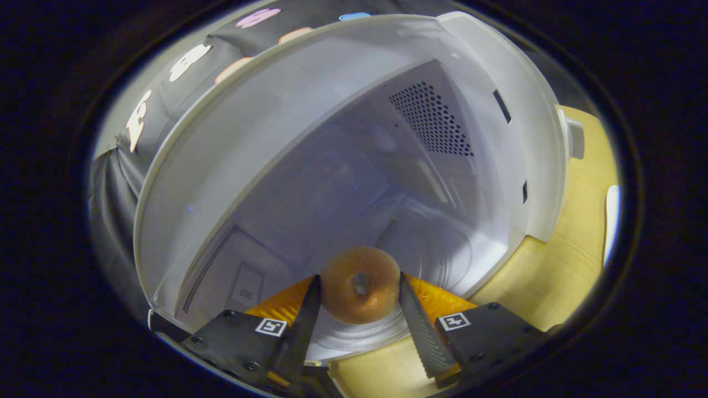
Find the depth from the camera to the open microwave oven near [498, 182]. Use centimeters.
8.7 cm

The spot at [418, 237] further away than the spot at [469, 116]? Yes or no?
yes

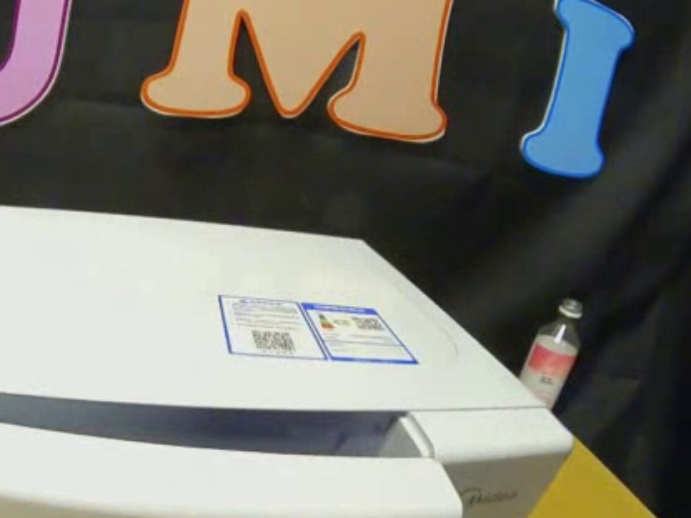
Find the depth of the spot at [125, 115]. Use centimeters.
53.2 cm

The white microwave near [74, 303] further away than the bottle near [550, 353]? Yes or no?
no

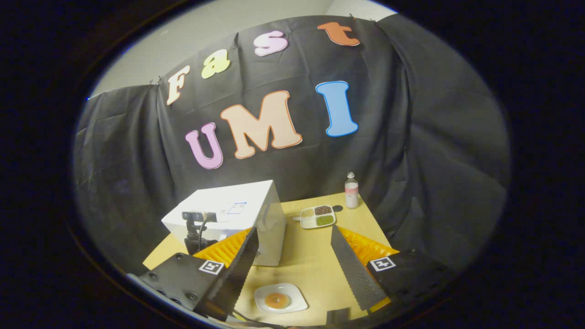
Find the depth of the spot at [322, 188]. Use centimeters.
77.5 cm

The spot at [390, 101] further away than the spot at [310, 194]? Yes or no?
no

